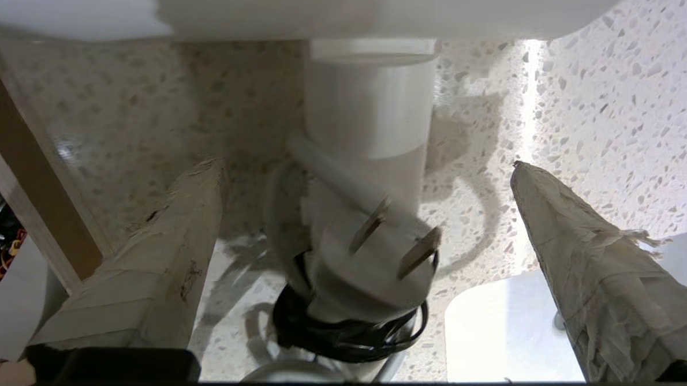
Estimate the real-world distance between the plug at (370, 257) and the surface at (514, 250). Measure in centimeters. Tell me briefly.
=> approx 11.8 cm
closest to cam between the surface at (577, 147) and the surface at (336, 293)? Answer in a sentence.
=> It's the surface at (336, 293).
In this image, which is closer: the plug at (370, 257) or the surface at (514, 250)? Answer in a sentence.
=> That's the plug at (370, 257).
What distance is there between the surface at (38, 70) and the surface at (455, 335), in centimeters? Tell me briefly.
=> Just about 21.8 cm.
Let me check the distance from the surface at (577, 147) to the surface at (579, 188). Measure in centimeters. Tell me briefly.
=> Roughly 2.2 cm in a straight line.
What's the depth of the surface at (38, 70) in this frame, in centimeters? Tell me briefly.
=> About 11.9 cm.
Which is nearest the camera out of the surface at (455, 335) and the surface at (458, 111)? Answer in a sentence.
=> I'd say the surface at (458, 111).
